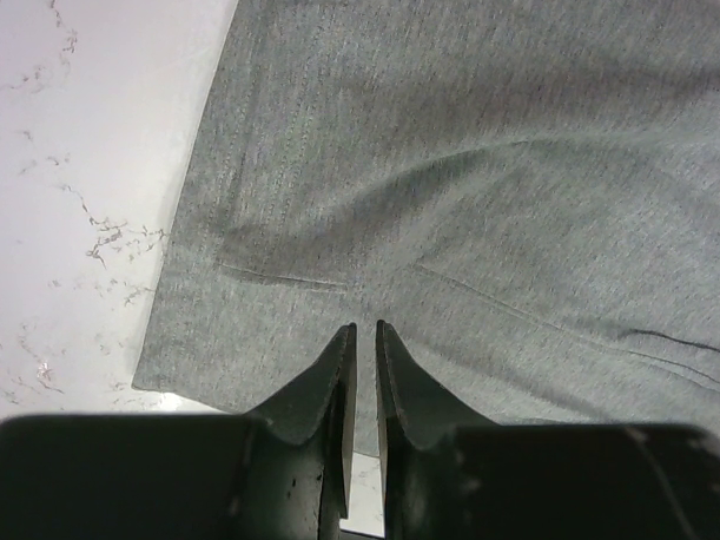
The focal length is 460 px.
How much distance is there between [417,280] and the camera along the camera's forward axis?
23.0cm

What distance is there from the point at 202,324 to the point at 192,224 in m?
0.06

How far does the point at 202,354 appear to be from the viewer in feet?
0.85

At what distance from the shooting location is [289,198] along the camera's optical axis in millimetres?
199

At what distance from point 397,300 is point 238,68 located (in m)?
0.13

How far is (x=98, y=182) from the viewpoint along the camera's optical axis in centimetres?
20.2

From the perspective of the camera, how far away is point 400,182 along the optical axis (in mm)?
196

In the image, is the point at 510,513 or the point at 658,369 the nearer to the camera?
the point at 510,513

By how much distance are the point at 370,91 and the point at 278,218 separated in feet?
0.22

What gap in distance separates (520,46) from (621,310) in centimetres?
14.9

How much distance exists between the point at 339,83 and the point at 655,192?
0.15m

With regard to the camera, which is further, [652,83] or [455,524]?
[652,83]

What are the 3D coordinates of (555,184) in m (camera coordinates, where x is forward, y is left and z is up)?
(0.200, -0.086, 0.037)

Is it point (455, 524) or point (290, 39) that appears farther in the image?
point (290, 39)

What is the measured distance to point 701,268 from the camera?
0.23 metres

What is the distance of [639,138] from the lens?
185 millimetres

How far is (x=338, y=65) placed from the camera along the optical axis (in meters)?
0.17

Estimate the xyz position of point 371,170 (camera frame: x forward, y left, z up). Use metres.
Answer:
(0.191, -0.005, 0.041)

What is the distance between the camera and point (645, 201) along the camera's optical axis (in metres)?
0.20

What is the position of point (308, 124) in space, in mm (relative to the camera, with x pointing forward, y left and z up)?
(184, 21, 58)

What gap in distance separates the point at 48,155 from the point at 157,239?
54mm

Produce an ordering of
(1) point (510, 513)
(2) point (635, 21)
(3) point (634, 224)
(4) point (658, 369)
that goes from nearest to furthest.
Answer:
1. (1) point (510, 513)
2. (2) point (635, 21)
3. (3) point (634, 224)
4. (4) point (658, 369)

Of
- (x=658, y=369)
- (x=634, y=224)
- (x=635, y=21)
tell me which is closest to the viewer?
(x=635, y=21)
